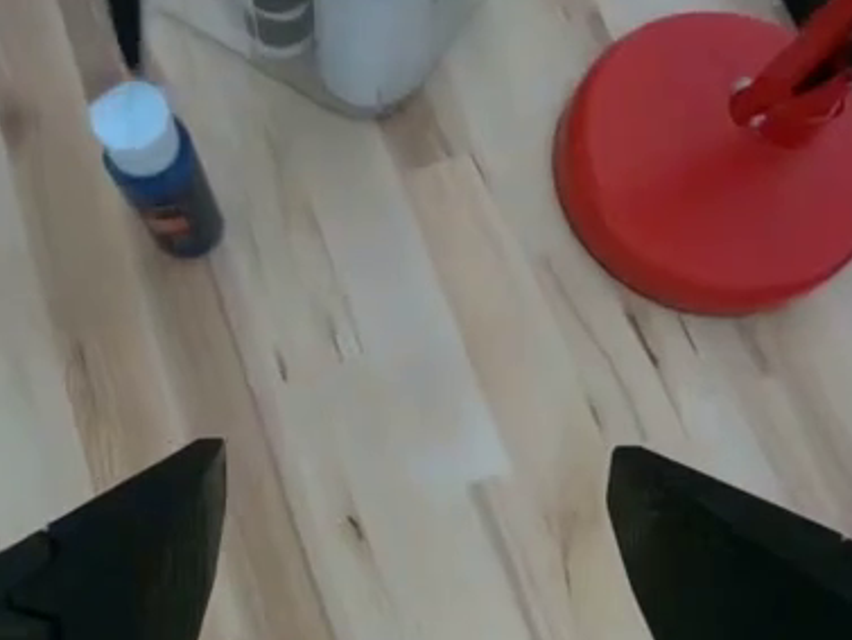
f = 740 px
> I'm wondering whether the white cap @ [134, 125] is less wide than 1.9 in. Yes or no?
Yes
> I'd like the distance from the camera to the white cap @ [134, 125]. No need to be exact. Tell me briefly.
Depth: 10 in.
